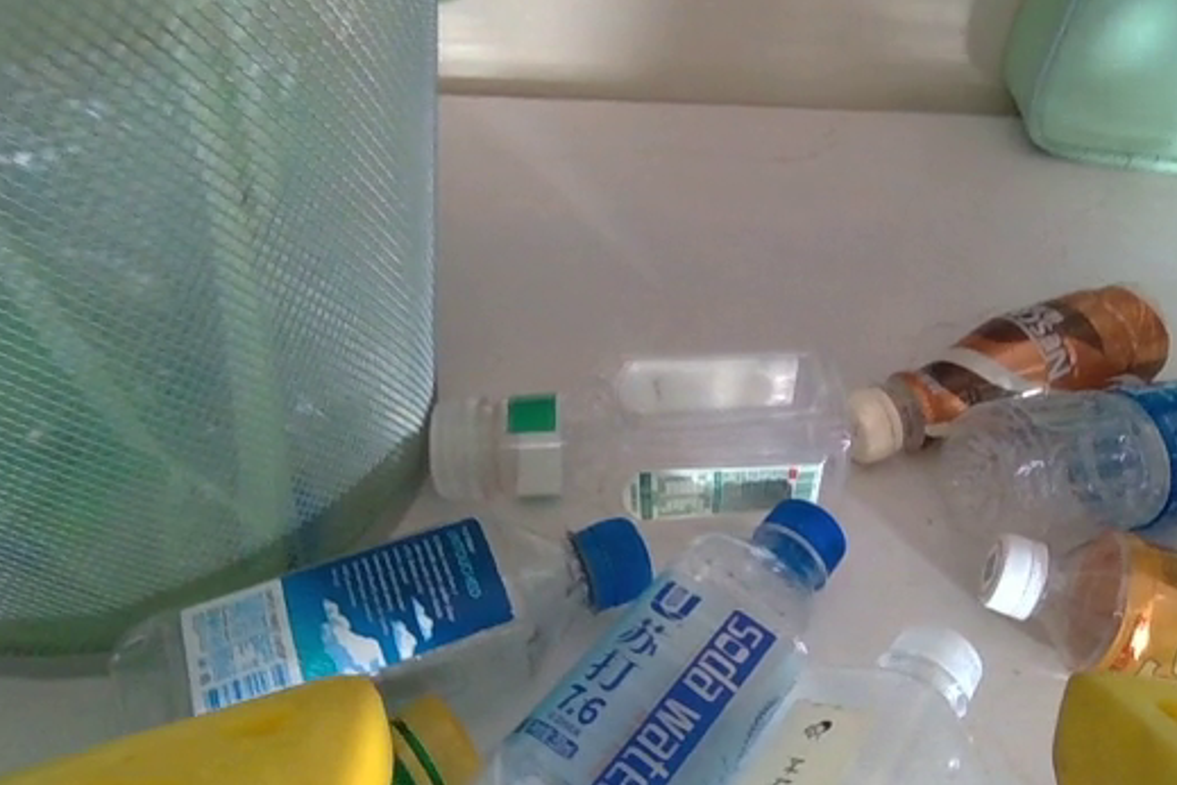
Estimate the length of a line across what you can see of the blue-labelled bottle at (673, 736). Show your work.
True size: about 5.5 cm
Opposite edges: (585, 653), (724, 784)
Size in pixels = sqrt((724 - 585)^2 + (784 - 653)^2) = 191 px
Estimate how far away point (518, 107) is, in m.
0.583
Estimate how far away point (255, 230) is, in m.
0.209
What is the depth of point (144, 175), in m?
0.180
